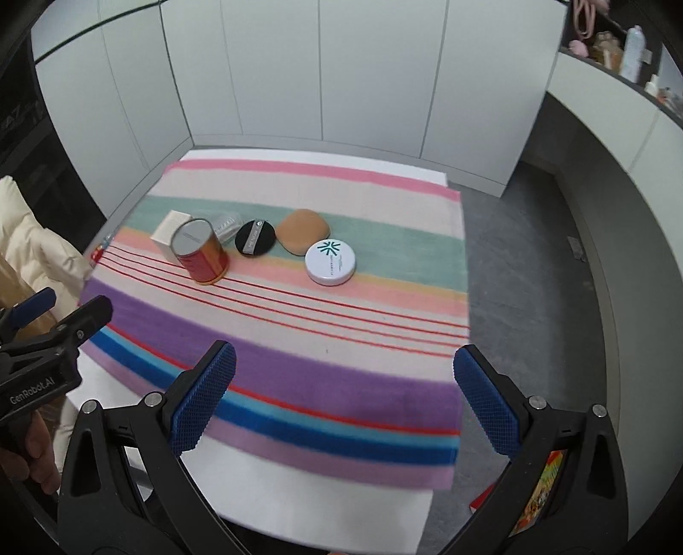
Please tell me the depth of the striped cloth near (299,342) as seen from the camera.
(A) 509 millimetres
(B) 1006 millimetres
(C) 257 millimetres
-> C
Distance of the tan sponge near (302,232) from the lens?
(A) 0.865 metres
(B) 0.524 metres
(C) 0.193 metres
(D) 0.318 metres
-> D
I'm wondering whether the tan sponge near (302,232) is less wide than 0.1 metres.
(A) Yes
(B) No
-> A
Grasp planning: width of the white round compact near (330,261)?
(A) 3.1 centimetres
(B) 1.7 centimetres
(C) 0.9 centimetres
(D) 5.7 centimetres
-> D
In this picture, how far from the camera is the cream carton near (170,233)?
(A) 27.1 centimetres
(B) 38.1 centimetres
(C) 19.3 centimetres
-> A
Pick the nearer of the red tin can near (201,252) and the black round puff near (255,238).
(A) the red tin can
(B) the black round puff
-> A
